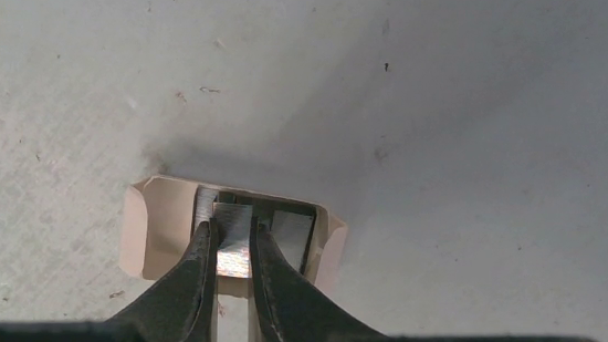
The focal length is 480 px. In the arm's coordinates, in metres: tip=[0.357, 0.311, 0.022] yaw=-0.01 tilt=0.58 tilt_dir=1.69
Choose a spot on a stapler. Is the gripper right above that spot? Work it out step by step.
Stapler: pixel (154, 234)
Where the gripper would land: (236, 221)
Offset right in the picture ≈ -0.026 m
Offset up in the picture ≈ -0.001 m
Picture right, in the arm's axes = (cos(yaw), sin(yaw)) = (cos(-0.01), sin(-0.01)) = (1.000, -0.010)
Picture up, in the arm's axes = (-sin(yaw), cos(yaw)) = (0.010, 1.000)
Move = offset right · picture right + offset up · picture up = -0.026 · (1.000, -0.010) + (-0.001) · (0.010, 1.000) = (-0.026, -0.001) m
New position = tip + move = (0.357, 0.311) + (-0.026, -0.001) = (0.331, 0.310) m
Length of the move = √((-0.026)² + (-0.001)²) = 0.026 m
Lined up (within 0.02 m)? 0.026 ≥ 0.02, so no
